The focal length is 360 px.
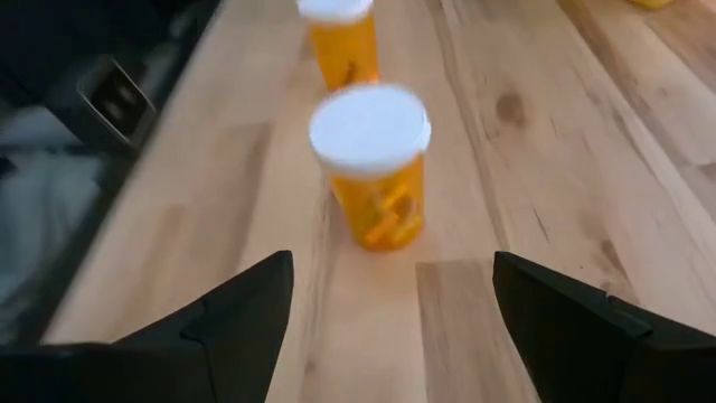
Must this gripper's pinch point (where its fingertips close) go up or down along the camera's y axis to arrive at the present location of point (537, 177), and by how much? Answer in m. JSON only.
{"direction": "up", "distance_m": 0.032}

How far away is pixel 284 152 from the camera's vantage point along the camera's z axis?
25.0cm

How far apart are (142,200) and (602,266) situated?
10.78 inches

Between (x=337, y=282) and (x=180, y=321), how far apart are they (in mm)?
117

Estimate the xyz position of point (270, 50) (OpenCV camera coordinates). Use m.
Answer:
(-0.094, -0.148, 0.353)

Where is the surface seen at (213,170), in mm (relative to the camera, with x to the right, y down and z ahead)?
(-107, -22, 253)

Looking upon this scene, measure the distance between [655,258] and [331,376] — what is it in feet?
0.49

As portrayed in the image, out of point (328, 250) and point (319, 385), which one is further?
point (328, 250)

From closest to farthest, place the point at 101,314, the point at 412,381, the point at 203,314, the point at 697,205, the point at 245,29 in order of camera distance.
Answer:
1. the point at 203,314
2. the point at 412,381
3. the point at 697,205
4. the point at 101,314
5. the point at 245,29

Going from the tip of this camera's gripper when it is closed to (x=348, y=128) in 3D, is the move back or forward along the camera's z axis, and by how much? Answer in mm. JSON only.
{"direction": "forward", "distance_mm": 35}

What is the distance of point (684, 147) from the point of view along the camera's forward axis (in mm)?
190

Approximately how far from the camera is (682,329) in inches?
2.39

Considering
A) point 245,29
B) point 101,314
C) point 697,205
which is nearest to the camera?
point 697,205

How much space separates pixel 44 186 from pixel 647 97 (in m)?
0.41

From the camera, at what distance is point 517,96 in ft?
0.80

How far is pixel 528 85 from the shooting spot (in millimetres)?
248

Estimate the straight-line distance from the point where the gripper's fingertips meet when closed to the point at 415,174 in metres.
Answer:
0.05

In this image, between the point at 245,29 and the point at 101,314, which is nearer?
the point at 101,314

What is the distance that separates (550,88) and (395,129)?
16.1cm

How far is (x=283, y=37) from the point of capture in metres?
0.37

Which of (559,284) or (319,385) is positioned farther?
(319,385)

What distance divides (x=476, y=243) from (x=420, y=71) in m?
0.16

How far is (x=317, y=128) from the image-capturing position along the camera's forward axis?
147mm

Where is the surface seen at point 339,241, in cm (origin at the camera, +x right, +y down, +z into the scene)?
(-1.4, 2.1, 19.4)

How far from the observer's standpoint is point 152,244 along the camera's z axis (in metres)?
0.22

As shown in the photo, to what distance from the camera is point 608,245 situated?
0.16 m

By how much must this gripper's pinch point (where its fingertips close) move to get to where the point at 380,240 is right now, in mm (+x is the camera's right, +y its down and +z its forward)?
(-3, 0, 64)
